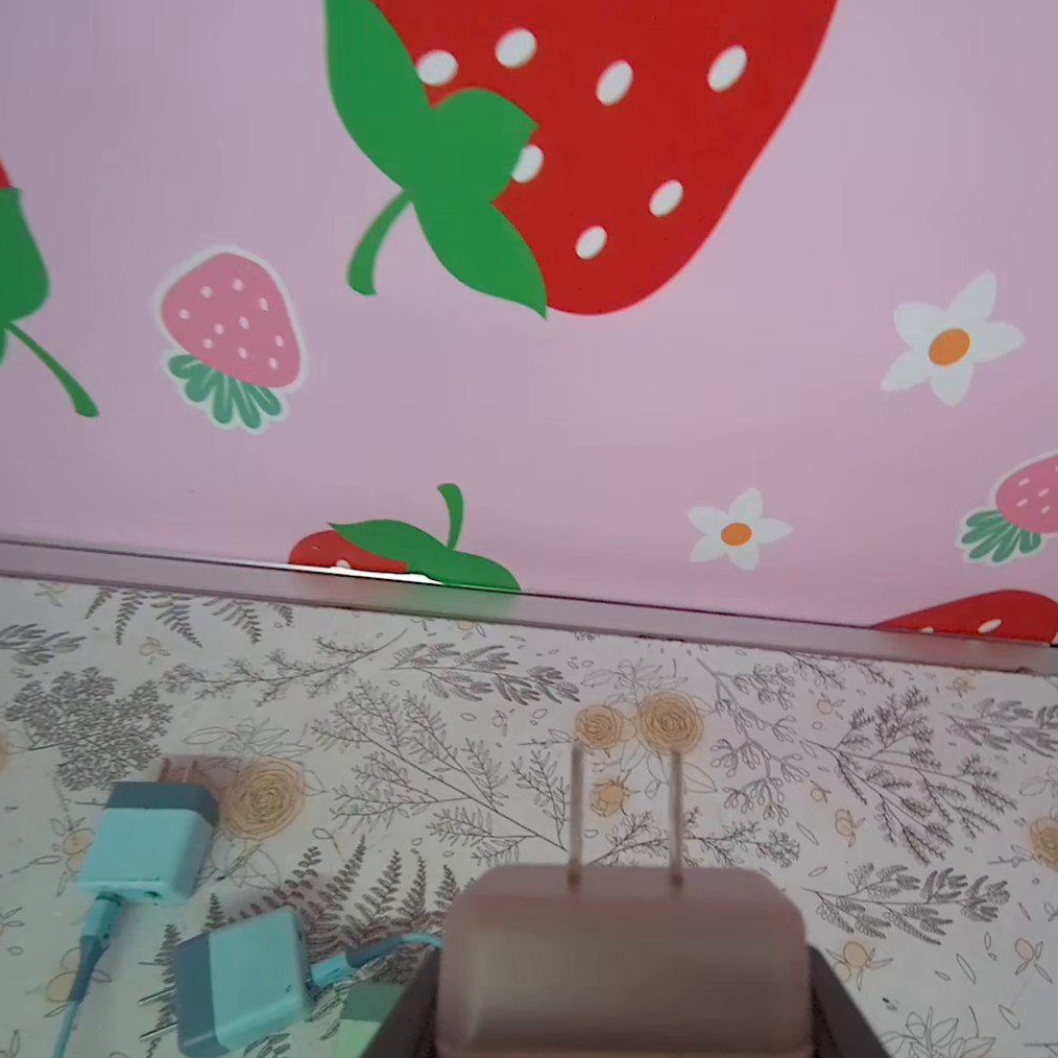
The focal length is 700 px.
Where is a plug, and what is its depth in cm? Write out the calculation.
Pixel: (152, 836)
Edge pixels: (98, 822), (203, 859)
Span in pixels = sqrt((203 - 98)^2 + (859 - 822)^2) = 111 px
Physical span: about 4.7 cm
Depth = focal length * physical span / span in pixels = 700 * 4.7 / 111 = 29.6 cm
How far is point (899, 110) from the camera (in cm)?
26.8
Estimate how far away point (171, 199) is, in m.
0.301
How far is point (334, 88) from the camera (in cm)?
26.9
